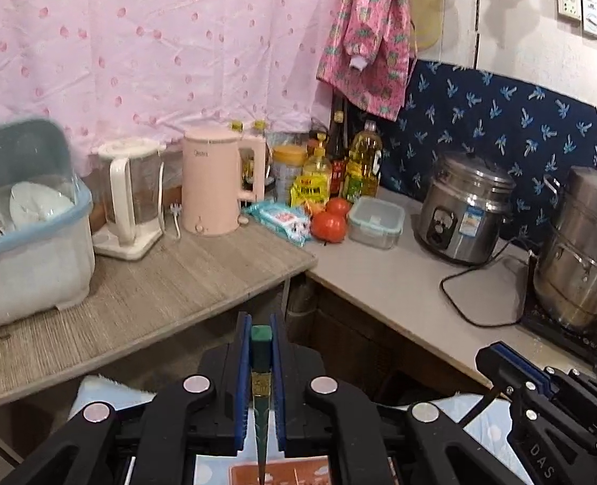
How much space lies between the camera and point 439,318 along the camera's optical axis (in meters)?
0.63

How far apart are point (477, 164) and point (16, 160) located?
40.74 inches

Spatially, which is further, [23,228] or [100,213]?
[100,213]

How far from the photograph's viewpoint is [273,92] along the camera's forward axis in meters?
0.97

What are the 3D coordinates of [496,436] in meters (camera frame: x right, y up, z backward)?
(0.333, -0.312, -0.391)

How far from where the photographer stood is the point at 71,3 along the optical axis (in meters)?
0.39

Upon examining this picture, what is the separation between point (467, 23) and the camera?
0.84 metres

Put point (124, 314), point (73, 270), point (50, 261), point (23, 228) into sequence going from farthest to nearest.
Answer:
point (124, 314) → point (73, 270) → point (50, 261) → point (23, 228)

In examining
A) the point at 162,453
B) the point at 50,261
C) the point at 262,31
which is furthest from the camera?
the point at 262,31

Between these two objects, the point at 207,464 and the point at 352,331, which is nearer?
the point at 207,464

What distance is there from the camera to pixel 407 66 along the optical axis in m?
0.93

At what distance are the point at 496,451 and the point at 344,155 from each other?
0.92 m

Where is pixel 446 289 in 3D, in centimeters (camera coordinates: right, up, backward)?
(35.5, -11.0, -72.1)

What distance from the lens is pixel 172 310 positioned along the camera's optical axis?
521 mm

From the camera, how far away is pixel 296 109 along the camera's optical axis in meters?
1.05

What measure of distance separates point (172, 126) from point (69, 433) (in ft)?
2.65

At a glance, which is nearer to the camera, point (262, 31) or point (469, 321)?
point (469, 321)

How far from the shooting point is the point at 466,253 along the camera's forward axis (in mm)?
789

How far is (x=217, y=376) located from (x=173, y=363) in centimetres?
84.9

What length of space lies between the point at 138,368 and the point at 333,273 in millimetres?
575

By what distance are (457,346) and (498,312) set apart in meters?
0.19

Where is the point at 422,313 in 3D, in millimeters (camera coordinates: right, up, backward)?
(261, -147, -641)

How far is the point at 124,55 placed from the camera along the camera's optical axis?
553 mm
